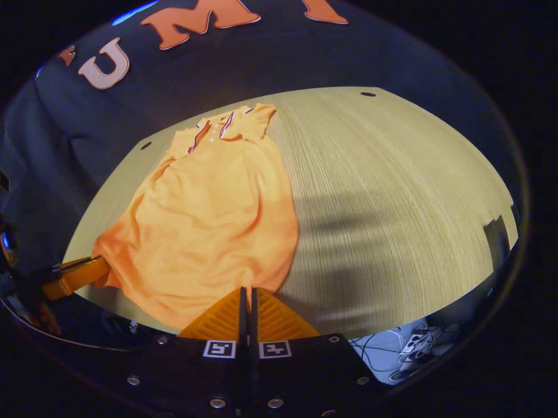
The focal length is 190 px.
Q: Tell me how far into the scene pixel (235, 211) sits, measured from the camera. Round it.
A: 9 inches
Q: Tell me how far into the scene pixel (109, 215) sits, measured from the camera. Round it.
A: 11 inches
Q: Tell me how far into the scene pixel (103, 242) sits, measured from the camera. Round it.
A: 8 inches
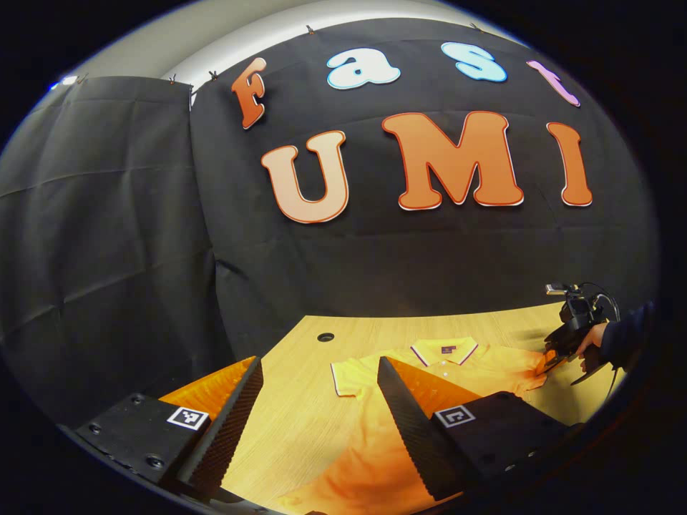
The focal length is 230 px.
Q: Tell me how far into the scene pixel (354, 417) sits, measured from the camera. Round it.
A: 14 inches
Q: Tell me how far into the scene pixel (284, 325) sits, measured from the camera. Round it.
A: 34 inches
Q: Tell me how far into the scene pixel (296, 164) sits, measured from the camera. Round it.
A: 27 inches
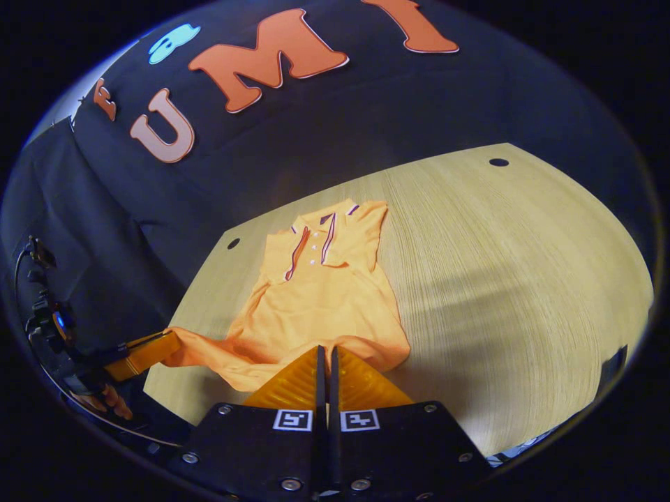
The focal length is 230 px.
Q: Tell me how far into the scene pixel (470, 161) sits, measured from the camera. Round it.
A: 18 inches
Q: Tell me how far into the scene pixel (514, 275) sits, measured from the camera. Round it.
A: 9 inches
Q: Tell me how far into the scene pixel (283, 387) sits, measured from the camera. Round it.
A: 3 inches
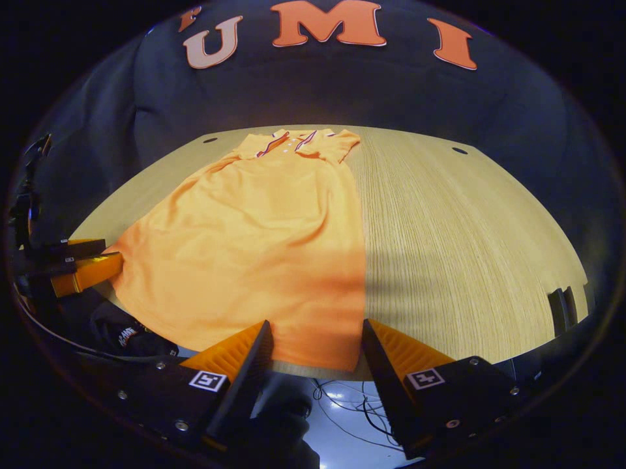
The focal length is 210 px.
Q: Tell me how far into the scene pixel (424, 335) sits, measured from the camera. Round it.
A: 5 inches
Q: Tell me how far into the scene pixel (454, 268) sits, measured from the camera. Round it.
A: 7 inches
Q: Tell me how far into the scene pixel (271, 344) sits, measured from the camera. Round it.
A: 5 inches
